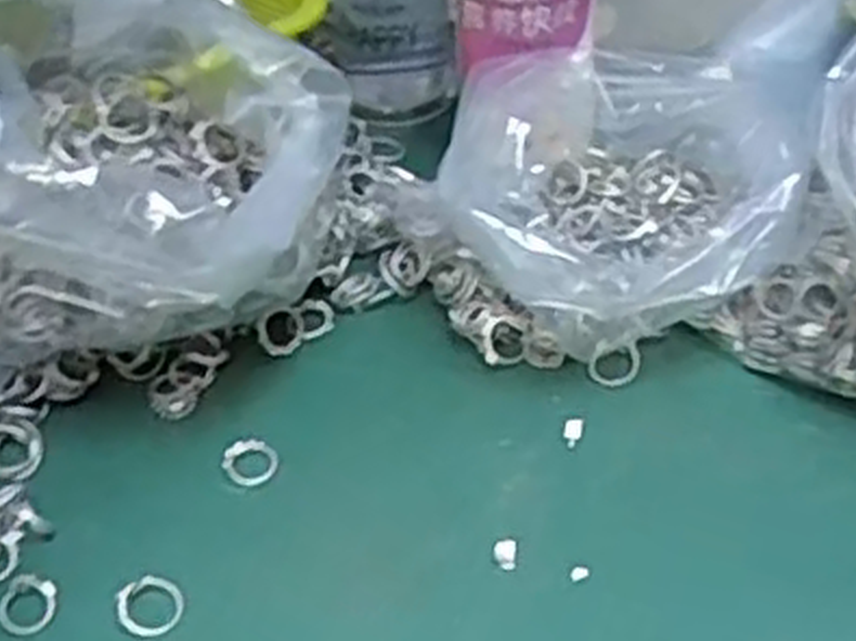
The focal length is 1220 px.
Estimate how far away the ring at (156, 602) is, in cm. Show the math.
Edges: (115, 607), (185, 607)
True size ≈ 2.5 cm
Size in pixels = 185 − 115 = 70 px
Depth = focal length × true size ÷ size in pixels = 1220 × 2.5 ÷ 70 = 43.6 cm
